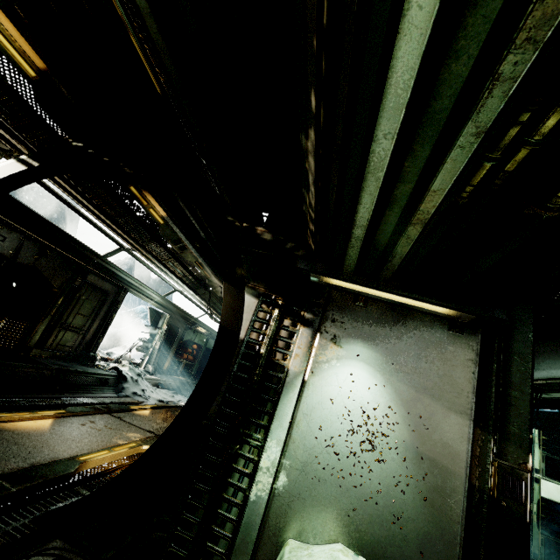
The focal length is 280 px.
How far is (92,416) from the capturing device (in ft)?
19.8

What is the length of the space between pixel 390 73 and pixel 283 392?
266 centimetres

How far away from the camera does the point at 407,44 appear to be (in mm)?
1002

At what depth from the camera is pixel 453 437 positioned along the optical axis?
2580mm

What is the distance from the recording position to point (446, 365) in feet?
9.23

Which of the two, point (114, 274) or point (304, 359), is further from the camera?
point (114, 274)

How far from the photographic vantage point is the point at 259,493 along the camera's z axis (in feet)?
8.38

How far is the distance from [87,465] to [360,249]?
484 centimetres

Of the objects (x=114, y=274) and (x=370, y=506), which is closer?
(x=370, y=506)

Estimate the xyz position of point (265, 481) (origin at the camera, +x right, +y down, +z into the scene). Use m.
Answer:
(-0.13, 1.86, 2.58)

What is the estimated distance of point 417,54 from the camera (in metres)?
1.02

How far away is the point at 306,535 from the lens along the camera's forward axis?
2424 millimetres

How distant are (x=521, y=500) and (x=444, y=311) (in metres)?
1.66

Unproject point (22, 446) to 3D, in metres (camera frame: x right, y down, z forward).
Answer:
(-3.59, 2.32, 3.90)

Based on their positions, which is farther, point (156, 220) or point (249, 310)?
point (156, 220)

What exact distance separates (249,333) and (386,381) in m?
1.51

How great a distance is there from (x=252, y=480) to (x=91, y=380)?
25.6 ft

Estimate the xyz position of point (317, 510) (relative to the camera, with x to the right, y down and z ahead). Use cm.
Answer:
(33, 204, 248)

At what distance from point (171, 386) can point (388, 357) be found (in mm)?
12389

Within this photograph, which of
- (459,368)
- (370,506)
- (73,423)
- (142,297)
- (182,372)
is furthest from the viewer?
(182,372)

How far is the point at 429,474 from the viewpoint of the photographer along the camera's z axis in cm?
249

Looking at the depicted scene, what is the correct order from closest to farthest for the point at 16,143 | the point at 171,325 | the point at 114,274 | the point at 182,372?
1. the point at 16,143
2. the point at 114,274
3. the point at 171,325
4. the point at 182,372

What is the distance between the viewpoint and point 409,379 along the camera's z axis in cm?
280
